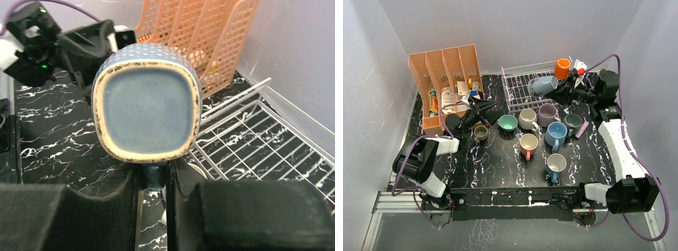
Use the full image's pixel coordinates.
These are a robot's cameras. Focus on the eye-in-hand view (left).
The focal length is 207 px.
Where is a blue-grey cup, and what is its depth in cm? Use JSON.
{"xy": [146, 104], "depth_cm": 8.8}
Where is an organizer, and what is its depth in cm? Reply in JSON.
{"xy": [209, 31], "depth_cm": 56.0}
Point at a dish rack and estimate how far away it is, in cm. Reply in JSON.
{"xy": [261, 141], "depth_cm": 55.1}
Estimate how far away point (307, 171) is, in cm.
50.2
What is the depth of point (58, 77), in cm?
68.8
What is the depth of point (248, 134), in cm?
56.4
